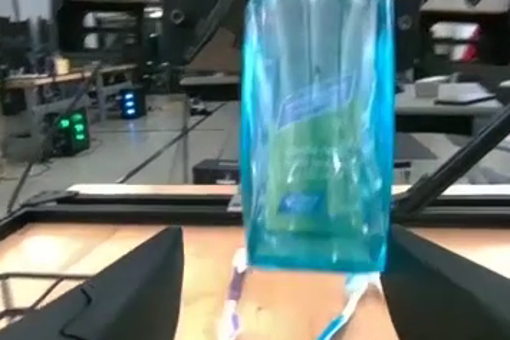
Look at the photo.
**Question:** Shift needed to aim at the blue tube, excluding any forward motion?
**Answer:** Right: 0.008 m, up: 0.030 m

